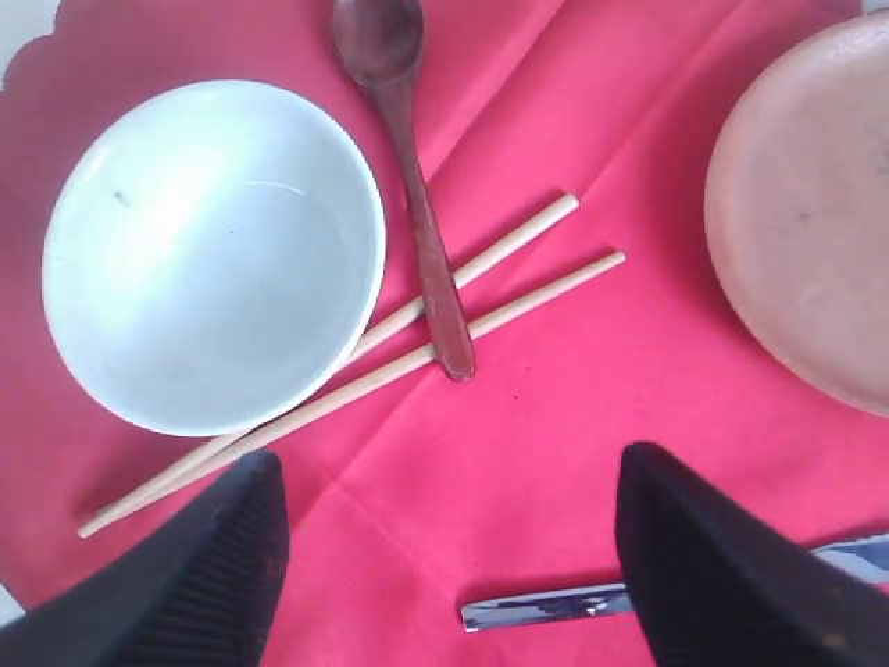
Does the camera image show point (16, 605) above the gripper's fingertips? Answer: No.
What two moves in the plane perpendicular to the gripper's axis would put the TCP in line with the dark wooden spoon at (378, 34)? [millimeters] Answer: Left by 27 millimeters / up by 80 millimeters.
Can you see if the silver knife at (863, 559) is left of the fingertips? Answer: No.
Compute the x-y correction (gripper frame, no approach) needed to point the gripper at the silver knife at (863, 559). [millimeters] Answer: Right by 146 millimeters / down by 92 millimeters.
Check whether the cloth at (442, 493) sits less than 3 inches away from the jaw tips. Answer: No.
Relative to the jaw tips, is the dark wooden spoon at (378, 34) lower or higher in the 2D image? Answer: Higher.
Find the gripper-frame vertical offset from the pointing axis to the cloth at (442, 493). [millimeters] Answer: Down by 89 millimeters.
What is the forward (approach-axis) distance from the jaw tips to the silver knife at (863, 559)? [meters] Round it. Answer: Around 0.09 meters.
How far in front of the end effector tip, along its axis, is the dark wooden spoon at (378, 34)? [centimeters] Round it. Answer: Around 22 centimeters.
